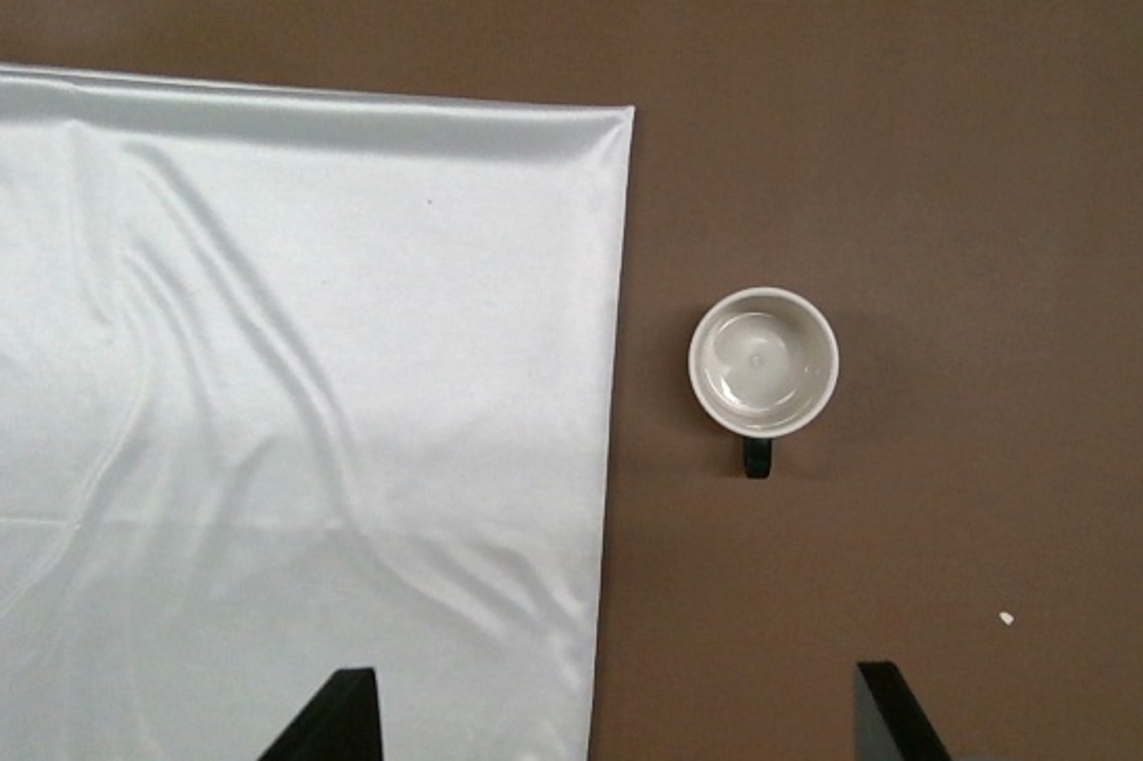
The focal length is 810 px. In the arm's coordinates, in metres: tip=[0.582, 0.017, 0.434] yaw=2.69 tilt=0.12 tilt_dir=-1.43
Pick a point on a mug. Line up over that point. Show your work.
Mug: pixel (762, 359)
Spot straight below the gripper: (692, 454)
Offset right in the picture ≈ 0.052 m
Offset up in the picture ≈ 0.069 m
Picture right, in the arm's axes = (cos(yaw), sin(yaw)) = (cos(2.69), sin(2.69)) = (-0.900, 0.436)
Picture up, in the arm's axes = (-sin(yaw), cos(yaw)) = (-0.436, -0.900)
Move = offset right × picture right + offset up × picture up = 0.052 × (-0.900, 0.436) + 0.069 × (-0.436, -0.900) = (-0.077, -0.039) m
Target = tip + move = (0.582, 0.017) + (-0.077, -0.039) = (0.505, -0.022) m
Distance to move = √((-0.077)² + (-0.039)²) = 0.086 m
Lined up to begin with (within 0.02 m)? 0.086 ≥ 0.02, so no
